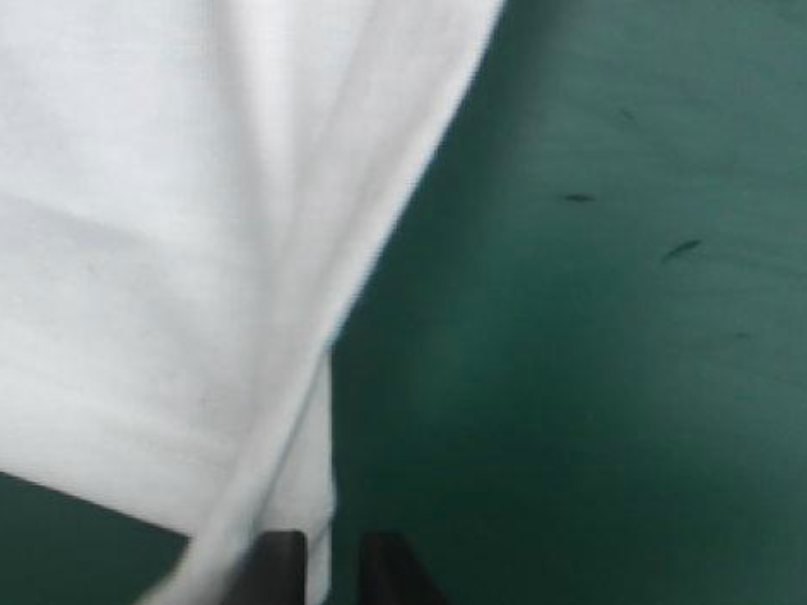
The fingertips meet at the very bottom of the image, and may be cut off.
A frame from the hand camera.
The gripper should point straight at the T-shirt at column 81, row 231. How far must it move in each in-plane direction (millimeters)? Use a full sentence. Pointing the fingers straight at the T-shirt calls for a shift of 46 millimetres left and 42 millimetres up.
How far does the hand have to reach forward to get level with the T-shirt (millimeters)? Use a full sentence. The gripper's remaining advance to be level with the T-shirt is 54 millimetres.
